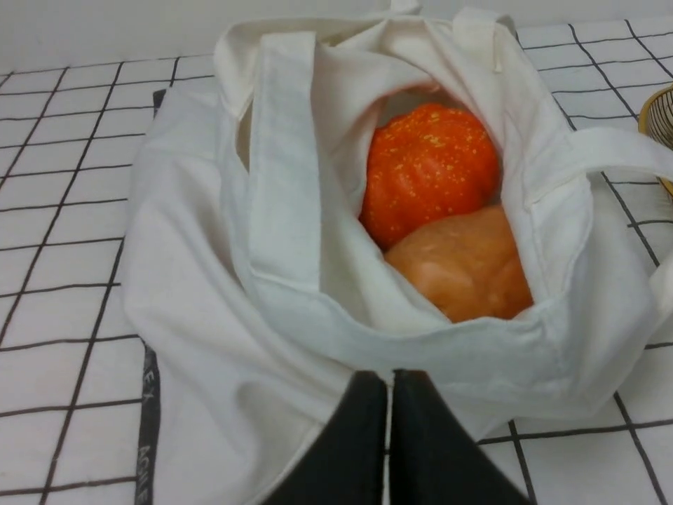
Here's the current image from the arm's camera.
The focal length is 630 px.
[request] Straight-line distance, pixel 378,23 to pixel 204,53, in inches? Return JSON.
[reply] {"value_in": 10.2}
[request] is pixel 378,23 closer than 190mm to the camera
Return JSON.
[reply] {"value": false}
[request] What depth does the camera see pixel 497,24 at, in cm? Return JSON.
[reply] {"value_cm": 30.7}
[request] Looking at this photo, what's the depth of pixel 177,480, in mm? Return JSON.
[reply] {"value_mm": 245}
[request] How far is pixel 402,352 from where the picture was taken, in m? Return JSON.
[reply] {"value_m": 0.202}
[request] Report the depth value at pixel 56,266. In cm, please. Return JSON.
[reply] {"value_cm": 35.7}
